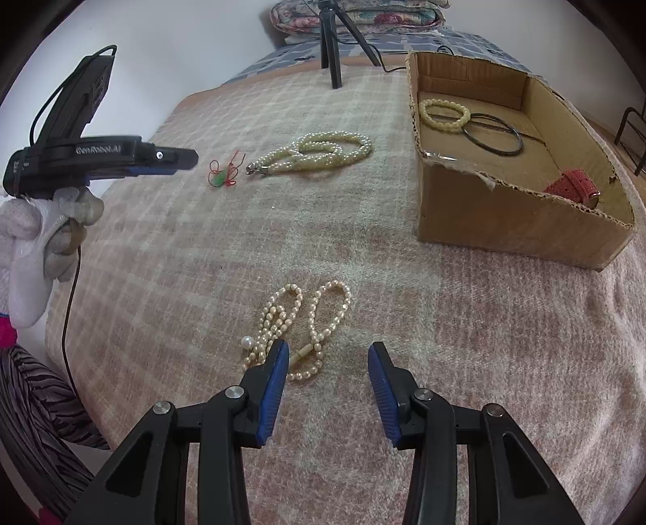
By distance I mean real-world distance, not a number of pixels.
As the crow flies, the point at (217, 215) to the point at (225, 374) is 5.6 inches.
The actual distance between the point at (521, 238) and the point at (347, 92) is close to 12.1 inches.
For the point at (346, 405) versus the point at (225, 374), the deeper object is the point at (225, 374).
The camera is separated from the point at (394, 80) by 10.9 inches.
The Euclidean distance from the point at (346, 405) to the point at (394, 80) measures 16.4 inches.
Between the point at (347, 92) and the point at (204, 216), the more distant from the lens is the point at (347, 92).
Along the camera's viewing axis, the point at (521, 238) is 4.3 inches out.
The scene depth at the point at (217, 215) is 8.2 inches.
